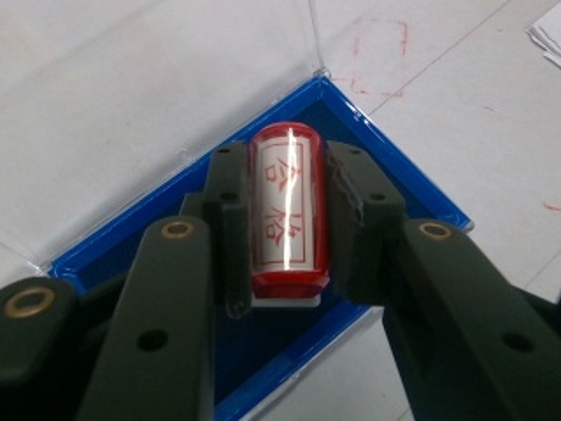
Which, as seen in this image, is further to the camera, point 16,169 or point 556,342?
point 16,169

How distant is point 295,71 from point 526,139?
0.11 metres

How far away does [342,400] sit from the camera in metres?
0.14

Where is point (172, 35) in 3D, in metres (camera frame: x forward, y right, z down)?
(0.186, -0.054, -0.087)

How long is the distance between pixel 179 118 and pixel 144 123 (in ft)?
0.05

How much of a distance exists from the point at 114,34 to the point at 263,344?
0.542 ft

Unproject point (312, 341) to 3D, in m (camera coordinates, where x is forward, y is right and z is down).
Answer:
(0.128, 0.011, 0.044)

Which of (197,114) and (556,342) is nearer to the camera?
(556,342)

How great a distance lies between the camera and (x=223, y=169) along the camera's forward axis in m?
0.10

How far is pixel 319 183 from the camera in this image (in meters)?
0.11

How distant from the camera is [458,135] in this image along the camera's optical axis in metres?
0.17

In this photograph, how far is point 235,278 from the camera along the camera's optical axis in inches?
3.46

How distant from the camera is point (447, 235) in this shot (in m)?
0.08

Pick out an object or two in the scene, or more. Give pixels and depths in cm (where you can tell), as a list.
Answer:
- red stamp (288, 214): 10.2 cm
- blue ink-pad case (405, 188)

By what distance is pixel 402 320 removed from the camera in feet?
0.26

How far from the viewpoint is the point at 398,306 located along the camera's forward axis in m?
0.08

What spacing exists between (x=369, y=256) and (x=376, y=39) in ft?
0.45
